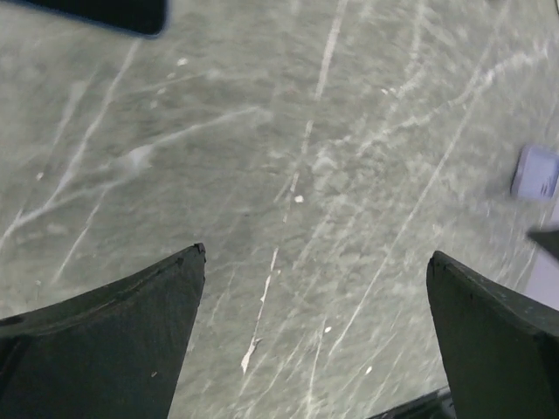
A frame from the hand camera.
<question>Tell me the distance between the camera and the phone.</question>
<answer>About 191 mm.</answer>
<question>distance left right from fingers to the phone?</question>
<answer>Left by 100 mm.</answer>
